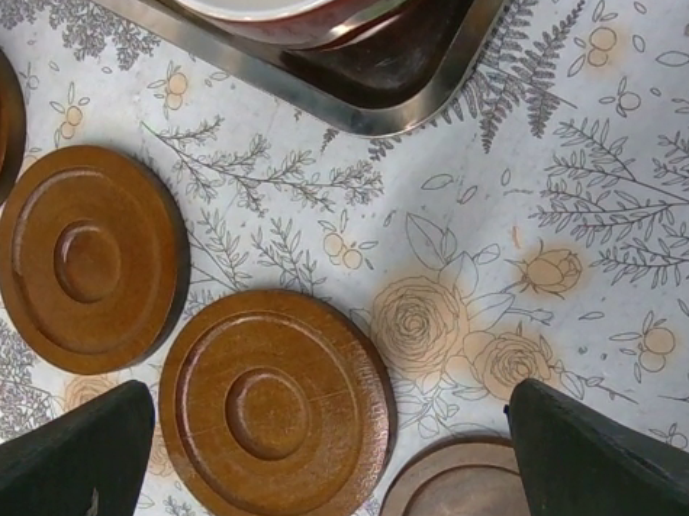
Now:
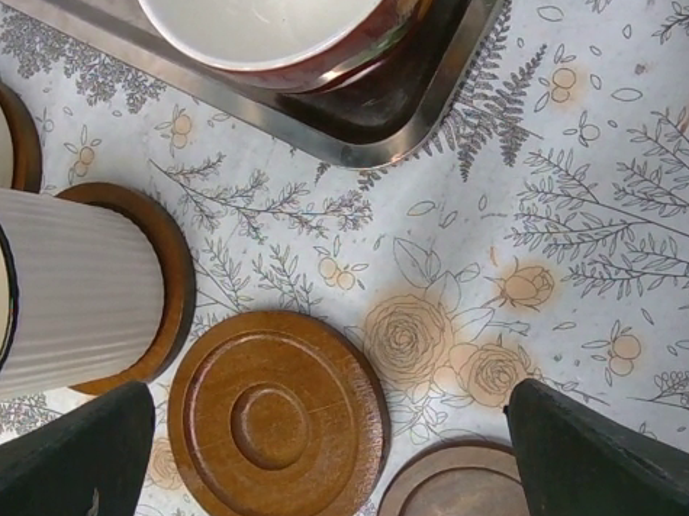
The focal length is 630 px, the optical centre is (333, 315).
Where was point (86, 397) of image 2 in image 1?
[74, 379]
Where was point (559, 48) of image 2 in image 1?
[598, 4]
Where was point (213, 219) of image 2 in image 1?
[210, 188]
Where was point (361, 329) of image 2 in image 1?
[368, 313]
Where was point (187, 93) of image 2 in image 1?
[183, 48]
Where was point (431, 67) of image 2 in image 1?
[453, 23]
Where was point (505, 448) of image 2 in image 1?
[513, 446]
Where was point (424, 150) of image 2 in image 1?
[442, 117]
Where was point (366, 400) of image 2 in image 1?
[371, 390]
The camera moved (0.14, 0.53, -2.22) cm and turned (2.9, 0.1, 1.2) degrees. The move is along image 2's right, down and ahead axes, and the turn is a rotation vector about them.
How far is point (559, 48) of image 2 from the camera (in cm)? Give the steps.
Same point in image 1: (598, 4)
Lens distortion: small
Without the rotation = (598, 4) rotated by (-2.9, -0.1, -1.2) degrees = (584, 38)
Parallax in x = 584 - 559 = 25 px
Pixels from centre = 584 - 333 = 251 px
Depth = (focal length * move right - pixels from centre * move ahead) / parallax = (630 * 0.14 - 251 * (-2.22)) / 25 = (88.2 - (-557.22)) / 25 = 645.42 / 25 = 25.8 cm
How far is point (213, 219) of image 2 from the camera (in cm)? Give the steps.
Same point in image 1: (210, 188)
Lens distortion: small
Without the rotation = (210, 188) rotated by (-2.9, -0.1, -1.2) degrees = (208, 223)
Parallax in x = 208 - 213 = -5 px, too small to triangulate
Depth by eye: about 30.7 cm
